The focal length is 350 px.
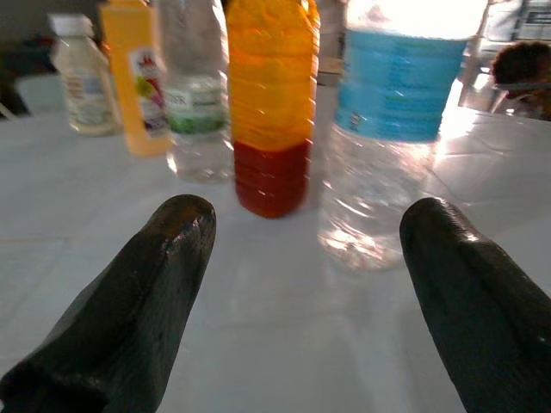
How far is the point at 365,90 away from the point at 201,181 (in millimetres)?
191

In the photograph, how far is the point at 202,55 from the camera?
280mm

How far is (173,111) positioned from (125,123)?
0.100 m

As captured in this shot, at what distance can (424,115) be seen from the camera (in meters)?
0.172

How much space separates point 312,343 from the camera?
6.77 inches

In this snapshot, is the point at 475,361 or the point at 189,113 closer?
the point at 475,361

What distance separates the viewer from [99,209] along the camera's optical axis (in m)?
0.278

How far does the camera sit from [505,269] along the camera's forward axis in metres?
0.066

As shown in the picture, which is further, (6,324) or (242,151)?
(242,151)

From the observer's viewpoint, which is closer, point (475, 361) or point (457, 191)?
point (475, 361)

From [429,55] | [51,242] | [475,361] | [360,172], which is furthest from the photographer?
[51,242]

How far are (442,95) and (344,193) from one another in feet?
0.238

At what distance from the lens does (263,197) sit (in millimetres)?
267

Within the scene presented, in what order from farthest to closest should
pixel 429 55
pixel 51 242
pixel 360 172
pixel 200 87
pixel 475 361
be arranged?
1. pixel 200 87
2. pixel 51 242
3. pixel 360 172
4. pixel 429 55
5. pixel 475 361

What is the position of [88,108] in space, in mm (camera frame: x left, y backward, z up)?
(231, -427, 115)

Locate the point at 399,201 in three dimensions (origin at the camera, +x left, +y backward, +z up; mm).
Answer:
(-70, -197, 0)

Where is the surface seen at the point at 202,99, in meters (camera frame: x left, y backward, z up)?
(0.062, -0.297, 0.088)

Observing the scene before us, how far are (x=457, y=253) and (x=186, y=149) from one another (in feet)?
0.910

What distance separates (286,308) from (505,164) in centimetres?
35.1

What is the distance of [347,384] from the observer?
153 mm

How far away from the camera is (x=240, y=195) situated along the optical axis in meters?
0.280

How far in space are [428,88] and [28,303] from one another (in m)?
0.239

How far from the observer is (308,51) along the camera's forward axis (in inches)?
8.80
